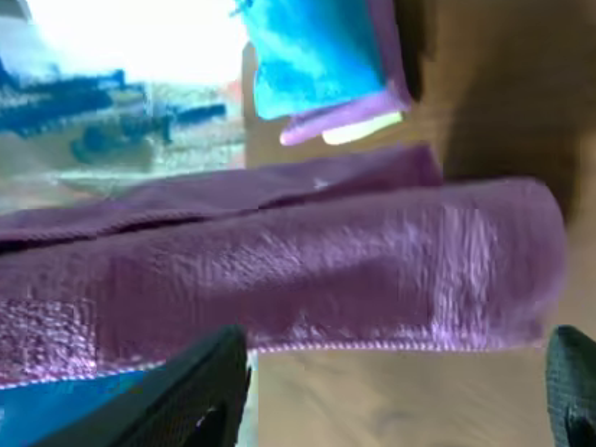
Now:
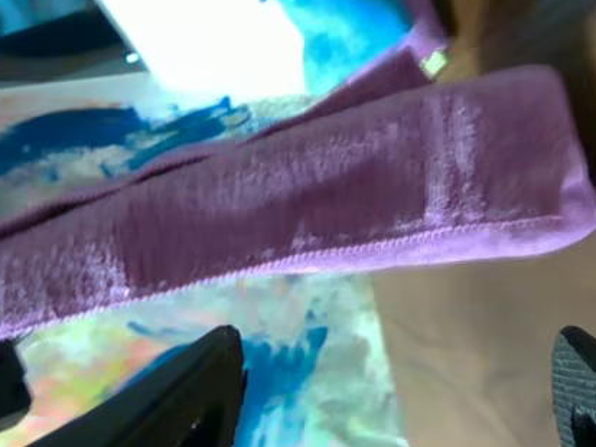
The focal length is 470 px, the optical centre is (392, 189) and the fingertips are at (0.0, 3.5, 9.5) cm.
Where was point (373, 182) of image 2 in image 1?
[381, 281]
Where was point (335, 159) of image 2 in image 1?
[349, 251]
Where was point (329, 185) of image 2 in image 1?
[338, 276]
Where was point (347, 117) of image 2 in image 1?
[363, 207]
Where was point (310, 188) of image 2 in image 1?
[318, 276]
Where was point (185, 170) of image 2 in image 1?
[181, 231]
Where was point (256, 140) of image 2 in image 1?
[263, 210]
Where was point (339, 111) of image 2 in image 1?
[353, 196]
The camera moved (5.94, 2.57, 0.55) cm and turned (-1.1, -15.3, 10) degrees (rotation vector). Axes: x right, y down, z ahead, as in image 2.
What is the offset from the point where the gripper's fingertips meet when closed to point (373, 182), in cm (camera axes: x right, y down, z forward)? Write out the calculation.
Match in image 1: (381, 281)
Lens distortion: small
With the camera's turn undone = (381, 281) rotated by (1.1, 15.3, -10) degrees = (524, 264)
Parallax in x = 524 - 373 = 151 px
Pixels from centre = 524 - 392 = 132 px
Depth = (focal length · move right - pixels from centre · move ahead) / parallax = (470 · 5.94 - 132 · 0.55) / 151 = (2791.8 - 72.6) / 151 = 2719.2 / 151 = 18.0 cm
Right of the camera = (x - centre x) · depth / focal length = (373 - 392) · 18.0 / 470 = -0.7 cm
Down from the camera = (y - centre y) · depth / focal length = (182 - 189) · 18.0 / 470 = -0.3 cm
From the fingertips = (right, down, depth) - fingertips = (-0.7, -0.3, 18.0) - (0.0, 3.5, 9.5) = (-0.7, -3.8, 8.5) cm
If I closed now, would that point be between the fingertips? no
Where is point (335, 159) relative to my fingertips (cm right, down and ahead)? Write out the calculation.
Match in image 1: (349, 251)
Lens distortion: small
With the camera's turn undone = (349, 251) rotated by (1.1, 15.3, -10) degrees = (486, 238)
Parallax in x = 486 - 335 = 151 px
Pixels from centre = 486 - 392 = 94 px
Depth = (focal length · move right - pixels from centre · move ahead) / parallax = (470 · 5.94 - 94 · 0.55) / 151 = (2791.8 - 51.7) / 151 = 2740.1 / 151 = 18.1 cm
Right of the camera = (x - centre x) · depth / focal length = (335 - 392) · 18.1 / 470 = -2.2 cm
Down from the camera = (y - centre y) · depth / focal length = (159 - 189) · 18.1 / 470 = -1.2 cm
From the fingertips = (right, down, depth) - fingertips = (-2.2, -1.2, 18.1) - (0.0, 3.5, 9.5) = (-2.2, -4.7, 8.6) cm
If I closed now, would that point be between the fingertips? no
